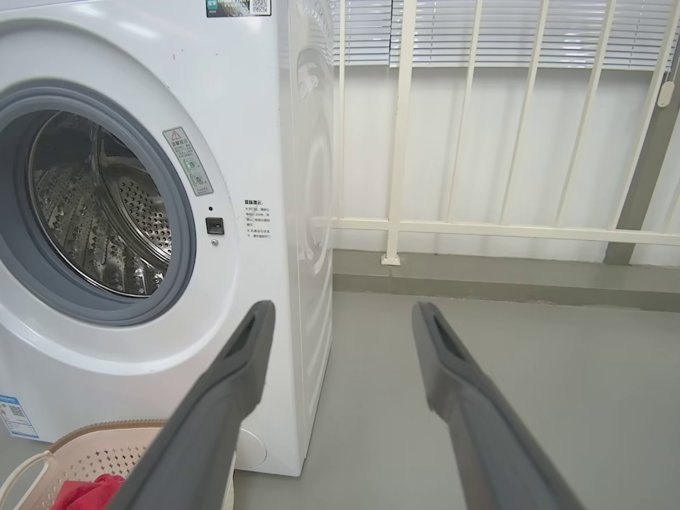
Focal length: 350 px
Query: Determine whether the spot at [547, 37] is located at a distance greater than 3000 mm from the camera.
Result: no
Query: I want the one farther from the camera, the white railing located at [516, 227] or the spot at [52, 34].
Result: the white railing located at [516, 227]
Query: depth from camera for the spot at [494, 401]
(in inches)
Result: 2.8 in
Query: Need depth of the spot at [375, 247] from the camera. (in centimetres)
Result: 152.8 cm
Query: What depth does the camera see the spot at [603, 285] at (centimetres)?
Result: 123.6 cm
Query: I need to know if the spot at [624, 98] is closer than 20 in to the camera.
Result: no
